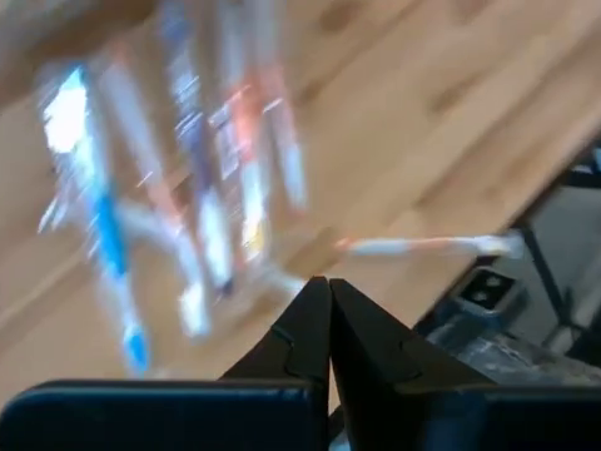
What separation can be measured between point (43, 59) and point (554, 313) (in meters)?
2.198

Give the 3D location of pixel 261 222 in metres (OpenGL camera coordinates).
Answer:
(-0.026, 0.002, -0.268)

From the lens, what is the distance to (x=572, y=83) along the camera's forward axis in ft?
1.360

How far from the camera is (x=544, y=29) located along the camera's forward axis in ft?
1.258

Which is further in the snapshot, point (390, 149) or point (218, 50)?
point (390, 149)

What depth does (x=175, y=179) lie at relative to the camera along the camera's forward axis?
0.810 feet

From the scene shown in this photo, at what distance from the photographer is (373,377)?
63 mm

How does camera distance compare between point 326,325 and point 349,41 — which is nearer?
point 326,325

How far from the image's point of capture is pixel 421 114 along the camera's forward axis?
0.334m

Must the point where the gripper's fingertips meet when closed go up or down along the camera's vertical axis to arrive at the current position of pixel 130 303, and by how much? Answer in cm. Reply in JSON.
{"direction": "down", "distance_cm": 2.9}

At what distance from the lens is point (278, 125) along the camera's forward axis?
0.271 meters

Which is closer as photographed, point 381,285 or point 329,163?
point 329,163

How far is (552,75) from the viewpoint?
39.9cm

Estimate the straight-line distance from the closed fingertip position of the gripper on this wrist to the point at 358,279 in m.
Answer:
0.225

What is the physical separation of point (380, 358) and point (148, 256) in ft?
0.711

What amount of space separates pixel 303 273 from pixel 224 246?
0.237 feet

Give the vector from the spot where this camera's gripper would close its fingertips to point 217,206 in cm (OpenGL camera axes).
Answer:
(-5.9, 3.2, -14.7)

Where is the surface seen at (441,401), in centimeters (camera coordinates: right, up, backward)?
(1.5, -1.9, -4.3)

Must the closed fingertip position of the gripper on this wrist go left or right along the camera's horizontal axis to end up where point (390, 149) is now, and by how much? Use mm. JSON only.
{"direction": "right", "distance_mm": 64}

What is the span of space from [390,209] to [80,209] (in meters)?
0.226

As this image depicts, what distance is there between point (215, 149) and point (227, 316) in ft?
0.372

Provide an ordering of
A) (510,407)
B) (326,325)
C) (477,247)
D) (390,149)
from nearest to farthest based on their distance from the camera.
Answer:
(510,407), (326,325), (390,149), (477,247)

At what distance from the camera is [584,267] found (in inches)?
77.61

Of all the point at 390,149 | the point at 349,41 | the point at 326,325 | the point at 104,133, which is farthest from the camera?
the point at 390,149

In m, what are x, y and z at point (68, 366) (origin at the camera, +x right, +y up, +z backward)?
(-0.142, -0.086, -0.241)

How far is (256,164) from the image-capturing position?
0.265 metres

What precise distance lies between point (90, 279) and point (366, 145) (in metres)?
0.214
